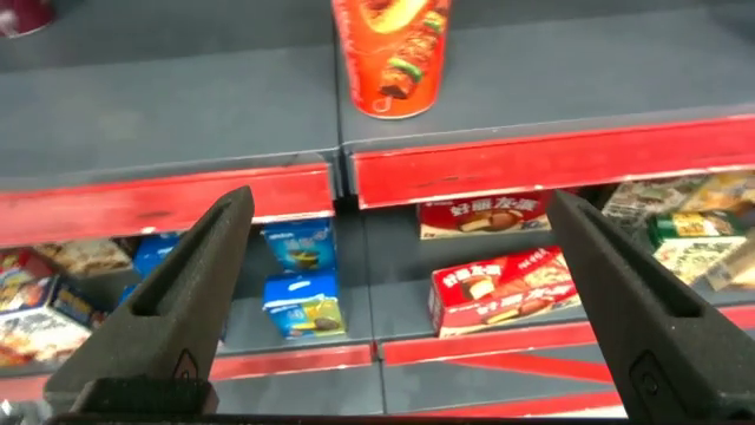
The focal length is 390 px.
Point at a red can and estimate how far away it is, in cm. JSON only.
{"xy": [395, 53], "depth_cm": 25.0}
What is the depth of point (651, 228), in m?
0.533
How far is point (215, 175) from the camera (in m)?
0.270
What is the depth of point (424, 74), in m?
0.270
